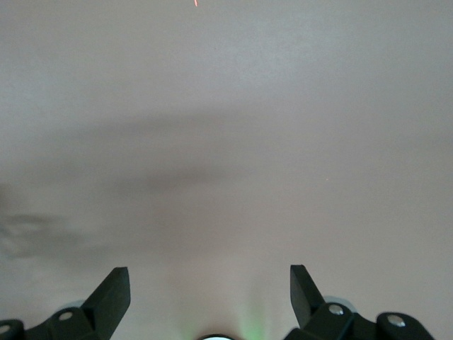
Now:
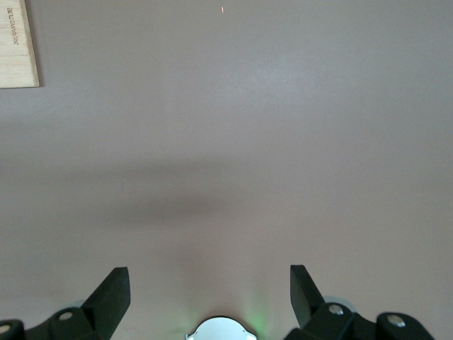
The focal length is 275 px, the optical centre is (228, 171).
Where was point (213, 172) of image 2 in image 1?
[197, 191]
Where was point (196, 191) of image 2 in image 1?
[179, 212]
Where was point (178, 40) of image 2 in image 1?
[142, 41]
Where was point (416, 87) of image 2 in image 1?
[424, 85]
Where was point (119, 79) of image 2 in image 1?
[78, 92]
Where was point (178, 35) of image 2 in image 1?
[142, 35]
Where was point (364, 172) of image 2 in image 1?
[365, 182]
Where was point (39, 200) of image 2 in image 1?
[4, 231]
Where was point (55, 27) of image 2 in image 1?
out of view
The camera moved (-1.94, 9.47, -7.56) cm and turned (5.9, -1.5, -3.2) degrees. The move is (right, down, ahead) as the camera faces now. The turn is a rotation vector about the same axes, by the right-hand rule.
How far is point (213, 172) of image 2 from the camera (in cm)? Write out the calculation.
In image 1: (197, 191)
Lens distortion: small
Corrected for the turn = (197, 191) rotated by (-5.9, 1.5, 3.2) degrees = (202, 218)
Parallax in y = 218 - 172 = 46 px
Pixels from centre = 218 - 171 = 47 px
Depth = (focal length * move down - pixels from centre * move ahead) / parallax = (275 * 9.47 - 47 * (-7.56)) / 46 = (2604.25 - (-355.32)) / 46 = 2959.57 / 46 = 64.3 cm
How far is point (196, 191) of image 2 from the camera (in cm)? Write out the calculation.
In image 1: (179, 212)
Lens distortion: small
Corrected for the turn = (179, 212) rotated by (-5.9, 1.5, 3.2) degrees = (182, 239)
Parallax in y = 239 - 191 = 48 px
Pixels from centre = 239 - 171 = 68 px
Depth = (focal length * move down - pixels from centre * move ahead) / parallax = (275 * 9.47 - 68 * (-7.56)) / 48 = (2604.25 - (-514.08)) / 48 = 3118.33 / 48 = 65.0 cm
